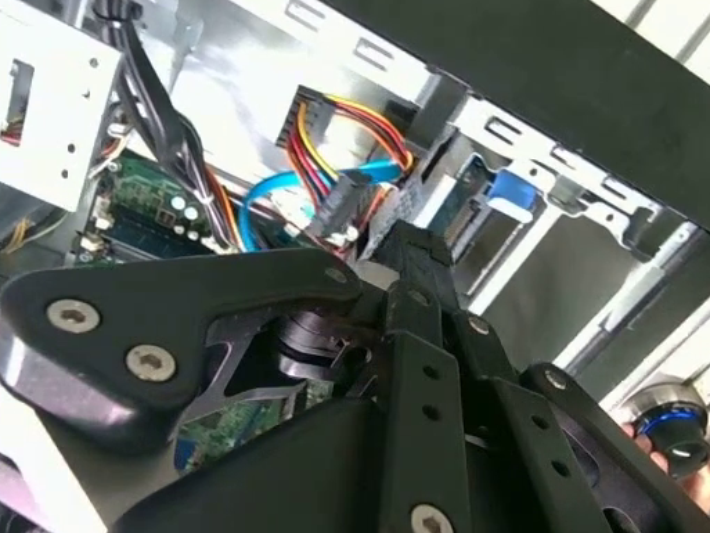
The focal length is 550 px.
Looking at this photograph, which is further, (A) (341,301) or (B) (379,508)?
(A) (341,301)

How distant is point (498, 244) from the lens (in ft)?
0.698

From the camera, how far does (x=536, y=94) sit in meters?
0.163

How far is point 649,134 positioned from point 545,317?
13.5cm

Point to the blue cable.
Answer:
(276,182)

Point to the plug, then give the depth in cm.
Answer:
[339,206], 17.4 cm

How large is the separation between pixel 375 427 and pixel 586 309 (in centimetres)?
19.8

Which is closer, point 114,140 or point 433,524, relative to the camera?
point 433,524

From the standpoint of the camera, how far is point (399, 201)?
0.257m

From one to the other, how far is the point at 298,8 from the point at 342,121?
0.188 meters

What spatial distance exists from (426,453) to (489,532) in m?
0.015

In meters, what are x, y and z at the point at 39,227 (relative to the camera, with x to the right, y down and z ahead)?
(-0.200, -0.024, 0.355)

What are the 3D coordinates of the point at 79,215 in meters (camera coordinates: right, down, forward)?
(-0.181, -0.034, 0.368)

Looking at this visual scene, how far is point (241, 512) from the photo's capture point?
0.061 metres

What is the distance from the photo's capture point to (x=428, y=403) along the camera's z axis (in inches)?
3.24

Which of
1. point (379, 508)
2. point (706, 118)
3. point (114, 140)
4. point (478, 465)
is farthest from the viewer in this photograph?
point (114, 140)

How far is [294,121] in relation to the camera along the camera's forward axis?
19.7cm

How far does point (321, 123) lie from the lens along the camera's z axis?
20.0 centimetres

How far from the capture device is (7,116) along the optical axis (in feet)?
0.591
